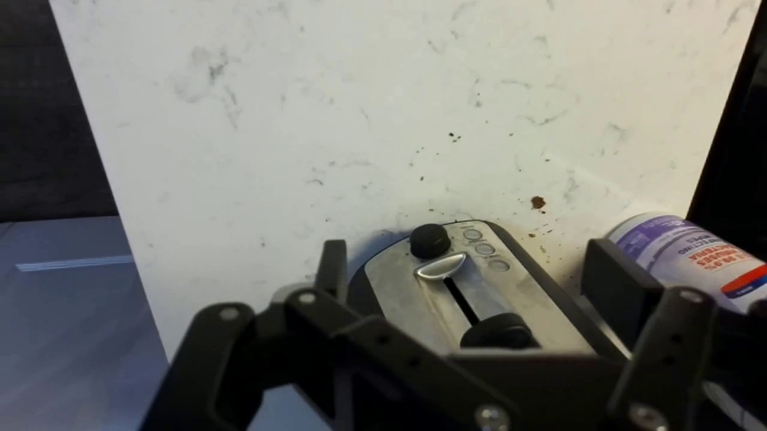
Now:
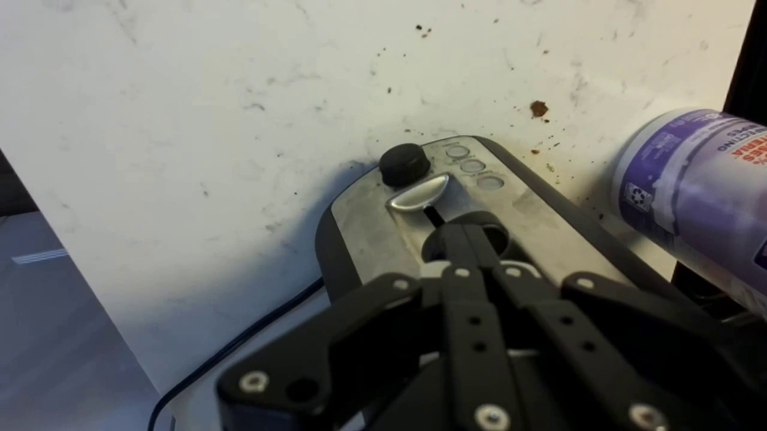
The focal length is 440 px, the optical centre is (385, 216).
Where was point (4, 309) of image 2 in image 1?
[5, 315]
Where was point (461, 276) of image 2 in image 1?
on the gripper
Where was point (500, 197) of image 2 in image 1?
[506, 278]
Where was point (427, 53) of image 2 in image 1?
[455, 153]
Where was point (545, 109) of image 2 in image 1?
[543, 203]
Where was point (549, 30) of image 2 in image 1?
[551, 144]
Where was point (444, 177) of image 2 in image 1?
[462, 255]
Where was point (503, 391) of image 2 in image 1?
on the gripper
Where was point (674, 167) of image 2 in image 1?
[643, 262]
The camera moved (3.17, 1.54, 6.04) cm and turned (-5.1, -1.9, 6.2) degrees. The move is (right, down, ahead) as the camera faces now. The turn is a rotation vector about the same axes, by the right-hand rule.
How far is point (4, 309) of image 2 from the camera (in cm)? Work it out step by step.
In image 1: (5, 315)
Lens distortion: small
With the camera's turn undone = (5, 315) rotated by (5.1, 1.9, -6.2) degrees = (47, 310)
Parallax in x = 47 - 4 = 43 px
Pixels from centre = 47 - 385 = -338 px
Depth = (focal length * move right - pixels from centre * move ahead) / parallax = (440 * 3.17 - (-338) * 6.04) / 43 = (1394.8 - (-2041.52)) / 43 = 3436.32 / 43 = 79.9 cm
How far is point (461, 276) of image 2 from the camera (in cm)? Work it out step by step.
In image 1: it moves with the camera, so can't triangulate
Depth by eye ~ 13.1 cm
